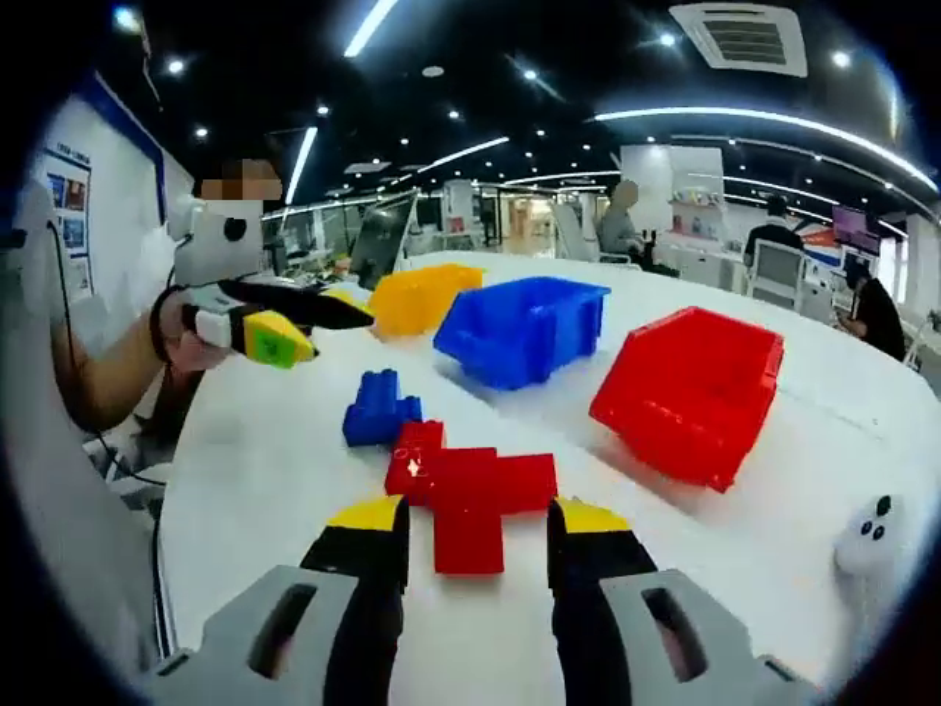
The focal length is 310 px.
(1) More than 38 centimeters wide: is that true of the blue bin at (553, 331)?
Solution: No
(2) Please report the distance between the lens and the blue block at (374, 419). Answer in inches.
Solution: Maybe 8.0 inches.
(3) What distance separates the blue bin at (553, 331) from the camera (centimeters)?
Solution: I'd estimate 27.2 centimeters.
